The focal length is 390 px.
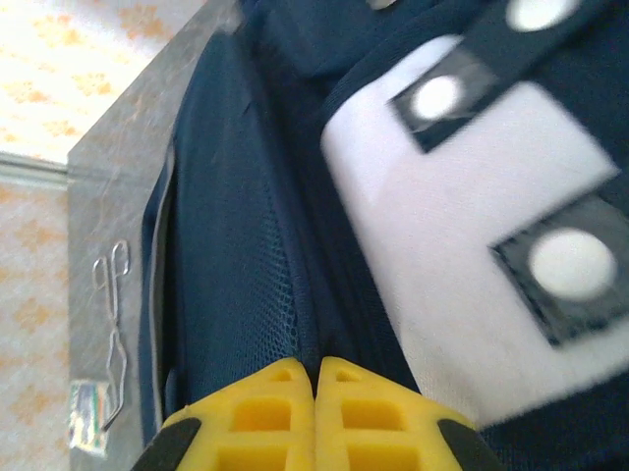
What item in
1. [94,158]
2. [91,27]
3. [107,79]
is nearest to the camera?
[91,27]

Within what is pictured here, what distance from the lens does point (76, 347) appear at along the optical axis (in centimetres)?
59.5

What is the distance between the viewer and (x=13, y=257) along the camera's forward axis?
0.65m

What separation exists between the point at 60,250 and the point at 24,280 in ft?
0.25

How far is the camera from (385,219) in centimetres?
14.7

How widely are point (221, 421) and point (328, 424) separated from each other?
0.02 metres

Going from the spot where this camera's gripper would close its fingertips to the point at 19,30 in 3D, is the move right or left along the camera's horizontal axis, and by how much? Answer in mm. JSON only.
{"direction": "left", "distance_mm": 334}

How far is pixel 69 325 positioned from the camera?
2.045ft

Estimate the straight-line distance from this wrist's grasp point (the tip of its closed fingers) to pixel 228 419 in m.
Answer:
0.03

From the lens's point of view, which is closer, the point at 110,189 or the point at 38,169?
the point at 110,189

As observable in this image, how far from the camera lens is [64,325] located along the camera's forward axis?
2.238 ft

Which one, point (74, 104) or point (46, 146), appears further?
point (46, 146)

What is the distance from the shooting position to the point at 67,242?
0.66 meters

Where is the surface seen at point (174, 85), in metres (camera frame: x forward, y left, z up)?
(0.444, 0.167, 0.170)

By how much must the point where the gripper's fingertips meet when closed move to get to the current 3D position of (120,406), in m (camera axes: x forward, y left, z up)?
(0.385, 0.250, -0.185)

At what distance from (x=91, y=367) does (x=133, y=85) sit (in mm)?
403

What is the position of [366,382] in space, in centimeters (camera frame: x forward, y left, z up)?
(7.6, -0.9, -3.0)

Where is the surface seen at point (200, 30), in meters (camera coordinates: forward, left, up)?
(0.416, 0.129, 0.220)

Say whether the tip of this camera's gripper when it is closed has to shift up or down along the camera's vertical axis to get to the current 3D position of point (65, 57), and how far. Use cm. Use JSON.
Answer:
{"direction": "up", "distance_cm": 25.1}

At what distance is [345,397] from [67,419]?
782 mm

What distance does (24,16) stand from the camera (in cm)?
40.8

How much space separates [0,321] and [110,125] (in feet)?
1.23

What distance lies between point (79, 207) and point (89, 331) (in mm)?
207

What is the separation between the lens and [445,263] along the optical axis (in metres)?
0.13

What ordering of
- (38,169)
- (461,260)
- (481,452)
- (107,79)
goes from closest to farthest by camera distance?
(481,452), (461,260), (107,79), (38,169)

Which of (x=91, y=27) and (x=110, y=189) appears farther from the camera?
(x=110, y=189)

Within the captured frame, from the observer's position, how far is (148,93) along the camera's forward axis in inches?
19.12
